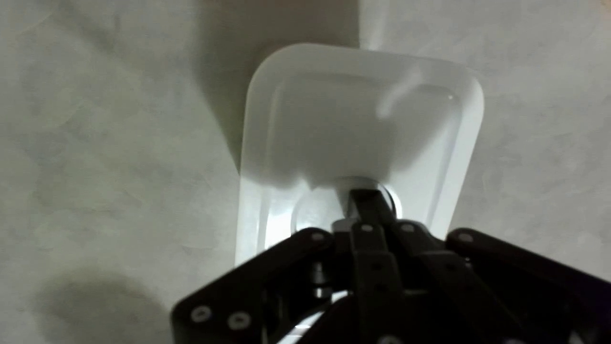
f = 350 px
Which lies at the greater depth: the spot at pixel 190,304 or the spot at pixel 28,239?
the spot at pixel 28,239
What's the camera depth reading for the spot at pixel 278,17?
approx. 278 mm
The spot at pixel 594,188 or the spot at pixel 155,93: which one is farther away from the camera?
the spot at pixel 594,188
Camera distance of the spot at pixel 131,180?
approx. 314 mm
Say how far the spot at pixel 146,178 is from the spot at pixel 155,93.
approx. 78 mm
